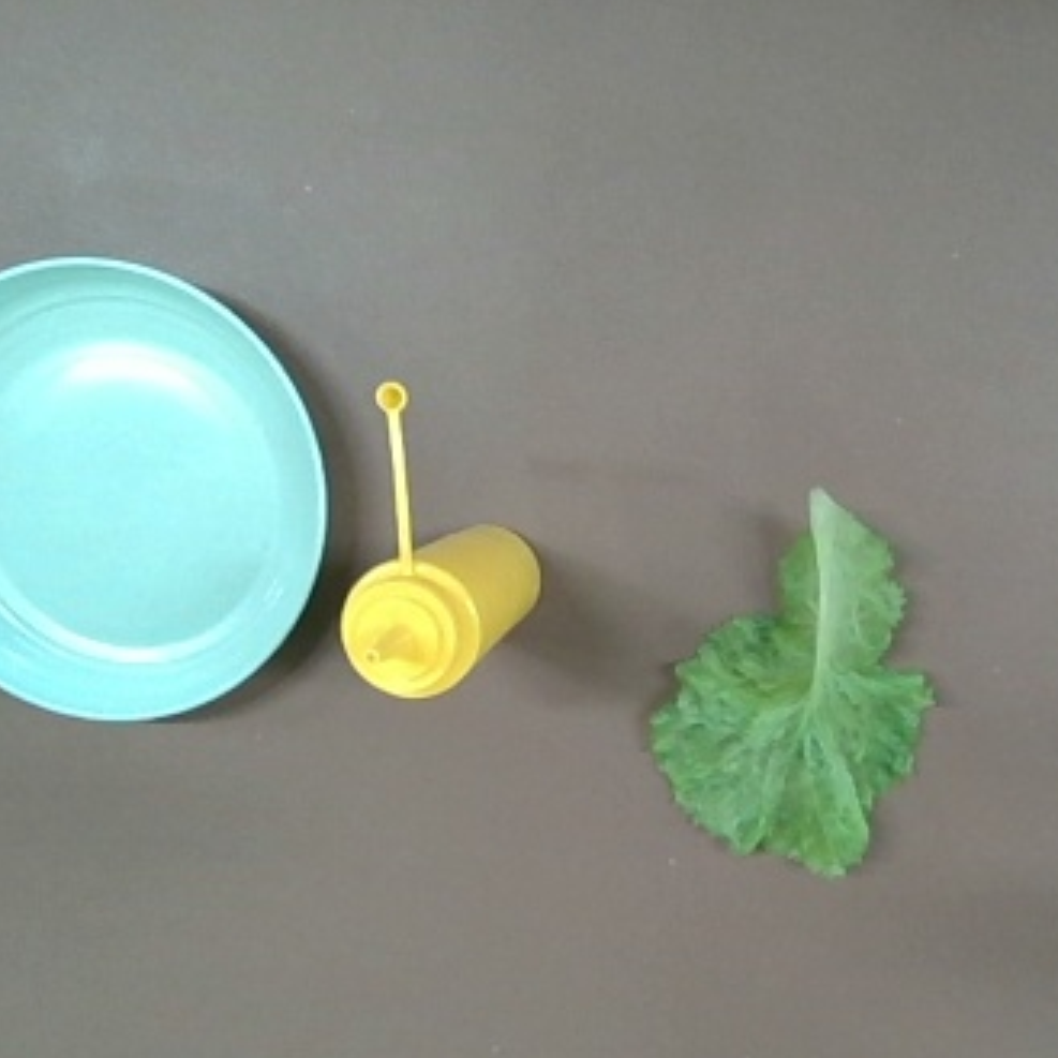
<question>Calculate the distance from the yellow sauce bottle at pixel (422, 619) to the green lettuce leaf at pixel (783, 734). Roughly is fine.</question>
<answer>I get 195 millimetres.</answer>
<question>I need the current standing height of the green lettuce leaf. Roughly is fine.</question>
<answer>Its top is 32 millimetres up.</answer>
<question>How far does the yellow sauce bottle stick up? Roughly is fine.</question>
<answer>It's 152 millimetres tall.</answer>
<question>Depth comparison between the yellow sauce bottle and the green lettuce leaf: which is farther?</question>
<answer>It would be the green lettuce leaf.</answer>
